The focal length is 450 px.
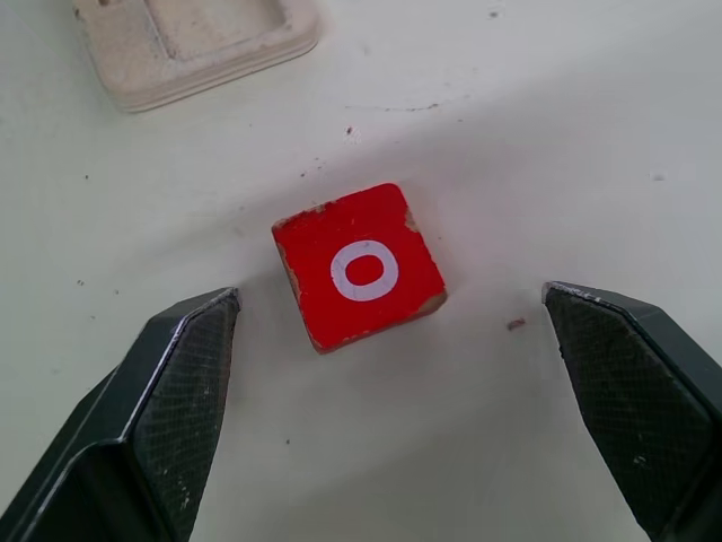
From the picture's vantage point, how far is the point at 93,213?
11.3 cm

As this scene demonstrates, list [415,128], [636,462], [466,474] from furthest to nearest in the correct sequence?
[415,128]
[466,474]
[636,462]

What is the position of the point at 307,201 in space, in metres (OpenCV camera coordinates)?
(-0.012, -0.018, 0.116)

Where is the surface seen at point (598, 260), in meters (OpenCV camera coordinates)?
(0.061, -0.002, 0.111)

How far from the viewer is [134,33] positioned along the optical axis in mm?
123

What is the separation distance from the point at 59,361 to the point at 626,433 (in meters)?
0.118

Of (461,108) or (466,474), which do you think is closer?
(466,474)

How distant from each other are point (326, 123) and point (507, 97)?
2.05 inches

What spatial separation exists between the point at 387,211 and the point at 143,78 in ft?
0.252

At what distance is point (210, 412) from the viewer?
0.261 ft

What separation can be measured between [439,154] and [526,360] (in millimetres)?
58

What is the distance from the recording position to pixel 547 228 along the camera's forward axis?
0.372ft

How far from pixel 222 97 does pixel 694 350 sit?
0.119 m

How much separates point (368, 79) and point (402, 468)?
0.102m

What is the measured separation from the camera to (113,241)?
4.39 inches

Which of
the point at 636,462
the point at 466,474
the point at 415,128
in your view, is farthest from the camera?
the point at 415,128

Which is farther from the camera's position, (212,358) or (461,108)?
(461,108)

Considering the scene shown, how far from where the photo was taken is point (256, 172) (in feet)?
0.386

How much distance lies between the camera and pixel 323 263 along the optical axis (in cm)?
9.8

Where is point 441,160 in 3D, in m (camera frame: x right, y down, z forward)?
(0.023, -0.029, 0.120)

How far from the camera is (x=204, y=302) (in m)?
0.085

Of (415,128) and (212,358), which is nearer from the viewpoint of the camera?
(212,358)

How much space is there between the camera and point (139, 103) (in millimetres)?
119
